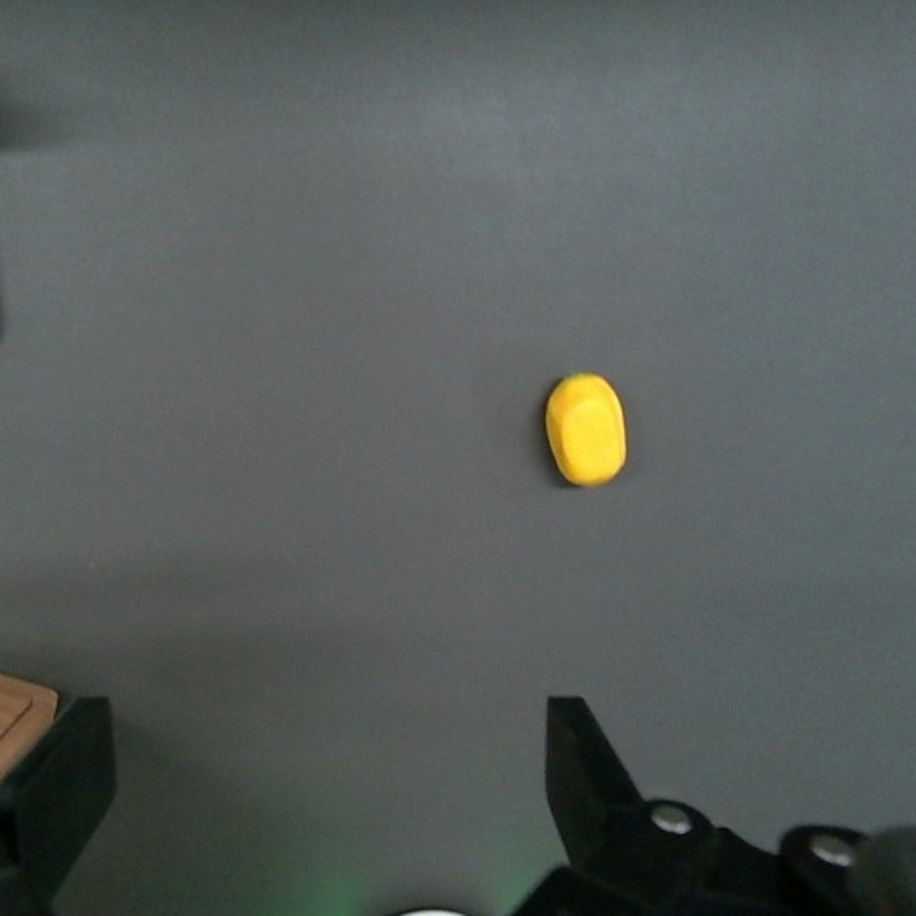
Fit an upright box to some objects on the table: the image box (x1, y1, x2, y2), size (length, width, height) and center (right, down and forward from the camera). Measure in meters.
1. yellow oval object: [546, 374, 626, 487], [0.076, 0.051, 0.044], [0.086, -0.022, 0.539] m

